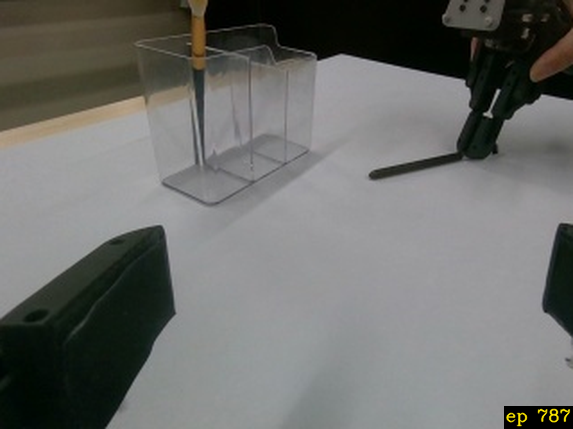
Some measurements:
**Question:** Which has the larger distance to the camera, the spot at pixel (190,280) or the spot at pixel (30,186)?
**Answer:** the spot at pixel (30,186)

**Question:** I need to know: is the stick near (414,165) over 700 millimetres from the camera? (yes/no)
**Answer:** no

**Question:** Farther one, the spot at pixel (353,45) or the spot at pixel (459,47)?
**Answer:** the spot at pixel (353,45)

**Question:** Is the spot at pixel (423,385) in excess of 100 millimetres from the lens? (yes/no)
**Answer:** yes

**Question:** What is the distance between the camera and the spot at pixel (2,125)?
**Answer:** about 1346 millimetres

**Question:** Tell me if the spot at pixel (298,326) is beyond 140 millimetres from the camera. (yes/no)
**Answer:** yes

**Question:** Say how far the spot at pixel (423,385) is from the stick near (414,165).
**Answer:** about 212 millimetres

